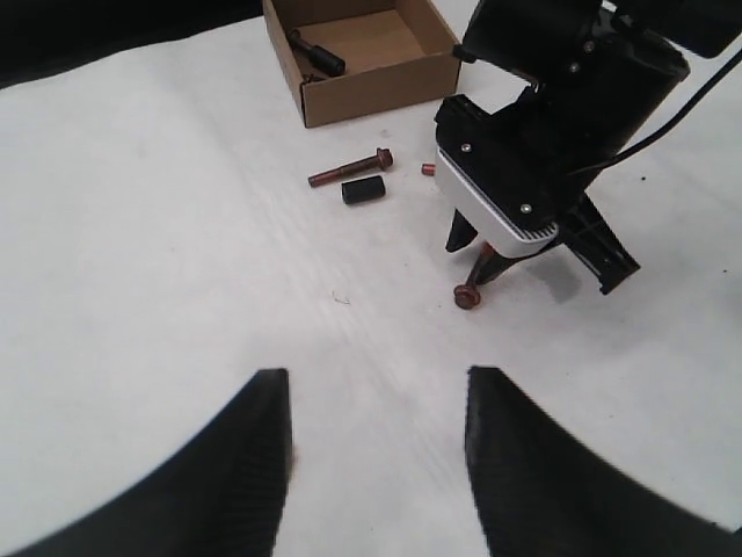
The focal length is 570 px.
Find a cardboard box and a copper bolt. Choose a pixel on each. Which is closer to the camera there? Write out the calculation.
Cardboard box: pixel (395, 43), depth ≈ 58.4 cm
Copper bolt: pixel (383, 159), depth ≈ 47.5 cm
Compare the depths: 47.5 < 58.4
Closer: copper bolt
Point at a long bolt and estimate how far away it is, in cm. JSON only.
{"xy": [467, 296], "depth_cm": 39.9}
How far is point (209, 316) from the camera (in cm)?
40.2
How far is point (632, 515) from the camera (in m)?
0.067
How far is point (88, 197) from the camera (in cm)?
46.3
